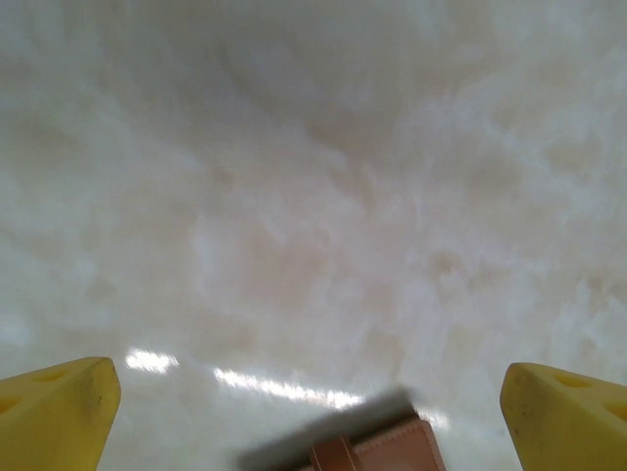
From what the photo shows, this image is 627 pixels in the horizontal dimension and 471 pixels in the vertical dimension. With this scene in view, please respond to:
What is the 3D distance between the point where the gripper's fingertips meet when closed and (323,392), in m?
0.123

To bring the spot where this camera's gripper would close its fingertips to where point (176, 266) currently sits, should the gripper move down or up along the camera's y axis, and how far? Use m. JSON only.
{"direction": "up", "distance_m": 0.021}

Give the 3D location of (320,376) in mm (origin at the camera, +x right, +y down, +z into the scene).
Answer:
(7, 73, 205)

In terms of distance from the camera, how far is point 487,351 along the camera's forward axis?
0.713 feet

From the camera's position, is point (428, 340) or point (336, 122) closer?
point (336, 122)

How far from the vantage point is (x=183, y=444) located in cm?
19.9

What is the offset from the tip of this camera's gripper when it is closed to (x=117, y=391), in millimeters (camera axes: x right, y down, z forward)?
(-48, 3, 1)

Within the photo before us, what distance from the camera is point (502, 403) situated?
0.311 ft

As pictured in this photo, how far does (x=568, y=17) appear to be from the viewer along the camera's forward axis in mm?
197

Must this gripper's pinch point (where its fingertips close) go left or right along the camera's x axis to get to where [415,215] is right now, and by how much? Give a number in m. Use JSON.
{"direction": "right", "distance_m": 0.056}

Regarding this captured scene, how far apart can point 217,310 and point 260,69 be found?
0.387 ft

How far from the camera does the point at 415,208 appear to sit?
199 mm

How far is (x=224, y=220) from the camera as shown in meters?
0.187

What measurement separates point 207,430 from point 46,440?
5.66 inches

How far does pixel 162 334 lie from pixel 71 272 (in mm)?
51

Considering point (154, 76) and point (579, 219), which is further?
point (579, 219)

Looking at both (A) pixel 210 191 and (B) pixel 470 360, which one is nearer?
(A) pixel 210 191

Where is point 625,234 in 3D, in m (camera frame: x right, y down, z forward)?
(0.183, -0.003, 0.219)

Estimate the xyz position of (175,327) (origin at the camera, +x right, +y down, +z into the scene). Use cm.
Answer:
(-6.5, 4.4, 19.0)

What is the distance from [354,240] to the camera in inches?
7.76

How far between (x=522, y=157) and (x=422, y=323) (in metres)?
0.103

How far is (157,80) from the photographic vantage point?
0.570 feet

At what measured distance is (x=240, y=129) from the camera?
18.2 centimetres

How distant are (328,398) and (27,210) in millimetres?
173

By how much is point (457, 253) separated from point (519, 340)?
67 mm
